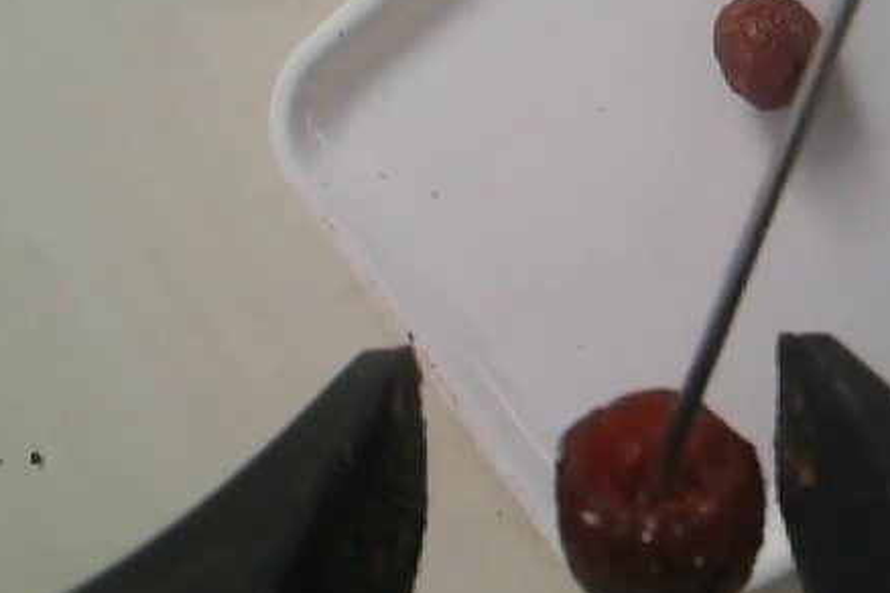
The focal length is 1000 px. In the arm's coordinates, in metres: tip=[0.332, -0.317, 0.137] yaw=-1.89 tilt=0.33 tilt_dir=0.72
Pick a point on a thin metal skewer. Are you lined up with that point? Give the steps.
Thin metal skewer: at (773, 183)
Spot straight below the gripper: (587, 436)
Offset right in the picture ≈ 0.009 m
Offset up in the picture ≈ 0.003 m
Picture right, in the arm's axes = (cos(yaw), sin(yaw)) = (cos(-1.89), sin(-1.89)) = (-0.314, -0.949)
Picture up, in the arm's axes = (-sin(yaw), cos(yaw)) = (0.949, -0.314)
Move = offset right × picture right + offset up × picture up = 0.009 × (-0.314, -0.949) + 0.003 × (0.949, -0.314) = (0.000, -0.009) m
New position = tip + move = (0.332, -0.317) + (0.000, -0.009) = (0.332, -0.326) m
Length of the move = √(0.000² + (-0.009)²) = 0.009 m
Lined up (within 0.02 m)? 0.009 < 0.02, so yes
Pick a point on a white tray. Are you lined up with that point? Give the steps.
White tray: at (517, 135)
Spot straight below the gripper: (587, 436)
Offset right in the picture ≈ -0.061 m
Offset up in the picture ≈ 0.012 m
Picture right, in the arm's axes = (cos(yaw), sin(yaw)) = (cos(-1.89), sin(-1.89)) = (-0.314, -0.949)
Picture up, in the arm's axes = (-sin(yaw), cos(yaw)) = (0.949, -0.314)
Move = offset right × picture right + offset up × picture up = -0.061 × (-0.314, -0.949) + 0.012 × (0.949, -0.314) = (0.031, 0.054) m
New position = tip + move = (0.332, -0.317) + (0.031, 0.054) = (0.363, -0.263) m
Length of the move = √(0.031² + 0.054²) = 0.062 m
Lined up (within 0.02 m)? 0.062 ≥ 0.02, so no
